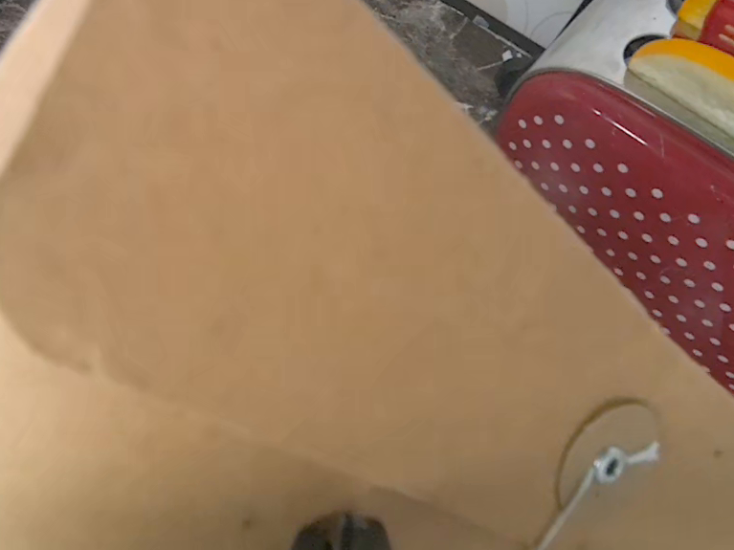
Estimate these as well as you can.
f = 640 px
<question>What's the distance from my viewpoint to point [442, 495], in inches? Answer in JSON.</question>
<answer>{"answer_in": 4.1}</answer>
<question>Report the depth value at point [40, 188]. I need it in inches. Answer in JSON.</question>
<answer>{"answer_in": 2.4}</answer>
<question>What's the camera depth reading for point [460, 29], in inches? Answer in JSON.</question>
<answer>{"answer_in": 25.6}</answer>
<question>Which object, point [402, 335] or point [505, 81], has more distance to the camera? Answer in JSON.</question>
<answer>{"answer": "point [505, 81]"}</answer>
